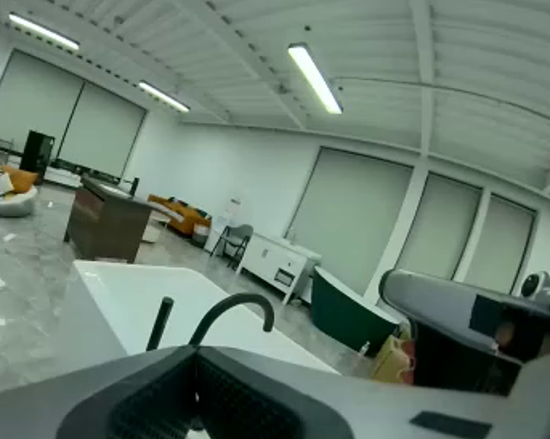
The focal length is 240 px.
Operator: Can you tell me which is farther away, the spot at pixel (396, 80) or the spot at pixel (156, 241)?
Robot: The spot at pixel (156, 241).
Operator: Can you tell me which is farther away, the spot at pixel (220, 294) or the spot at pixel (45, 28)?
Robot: The spot at pixel (45, 28).
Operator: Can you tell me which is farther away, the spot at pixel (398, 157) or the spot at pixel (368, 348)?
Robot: The spot at pixel (398, 157).
